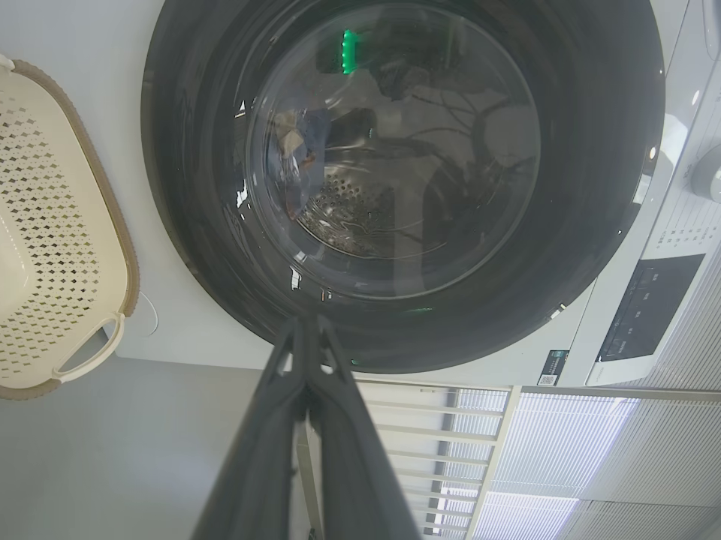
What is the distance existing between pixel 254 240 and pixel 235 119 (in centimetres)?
12.9

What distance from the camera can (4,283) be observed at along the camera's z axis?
386 mm

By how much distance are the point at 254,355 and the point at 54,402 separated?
287 millimetres

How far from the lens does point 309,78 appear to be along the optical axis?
1.161 feet

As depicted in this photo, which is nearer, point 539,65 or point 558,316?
point 539,65

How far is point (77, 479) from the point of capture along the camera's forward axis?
497mm

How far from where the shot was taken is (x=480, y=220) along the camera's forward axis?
1.339ft

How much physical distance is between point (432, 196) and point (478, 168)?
0.054 m

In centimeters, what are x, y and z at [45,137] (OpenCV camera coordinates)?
(-34.0, -14.4, 34.7)

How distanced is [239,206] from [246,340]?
0.695 feet

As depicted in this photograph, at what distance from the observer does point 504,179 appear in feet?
1.269

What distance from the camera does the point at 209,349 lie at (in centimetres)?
52.0

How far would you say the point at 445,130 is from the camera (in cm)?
37.8

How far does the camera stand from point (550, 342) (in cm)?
45.6

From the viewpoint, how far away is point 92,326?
0.384 m

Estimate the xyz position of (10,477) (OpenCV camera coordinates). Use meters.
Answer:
(-0.429, 0.258, 0.389)

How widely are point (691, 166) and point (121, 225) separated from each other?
1.947 feet

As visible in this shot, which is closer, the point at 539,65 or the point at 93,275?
the point at 539,65

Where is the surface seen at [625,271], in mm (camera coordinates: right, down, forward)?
(271, 1, 404)

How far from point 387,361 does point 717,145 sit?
0.366 m
